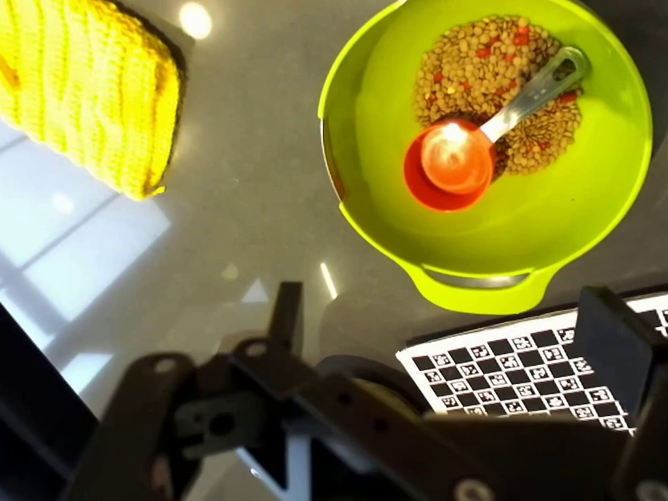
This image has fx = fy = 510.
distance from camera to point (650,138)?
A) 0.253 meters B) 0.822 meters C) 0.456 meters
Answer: A
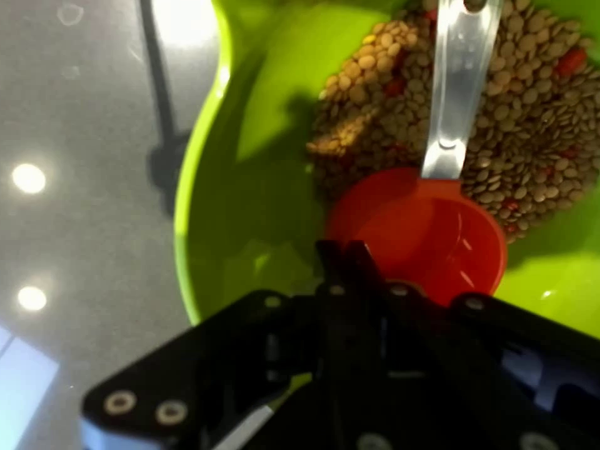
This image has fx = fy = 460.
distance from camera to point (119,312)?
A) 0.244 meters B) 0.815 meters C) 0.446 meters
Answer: A
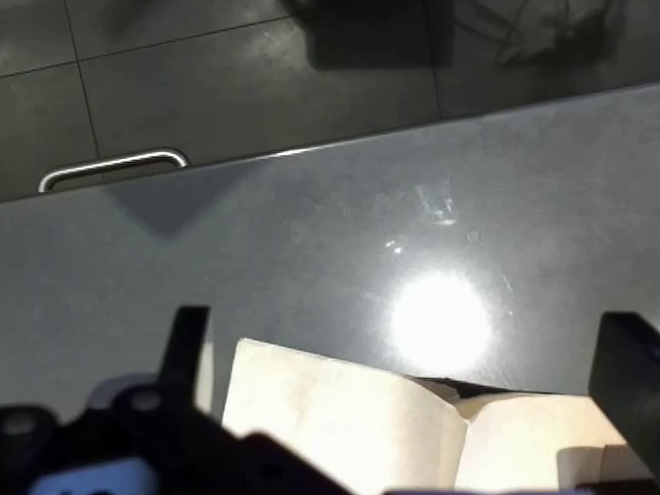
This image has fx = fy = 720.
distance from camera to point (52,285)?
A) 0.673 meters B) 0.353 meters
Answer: B
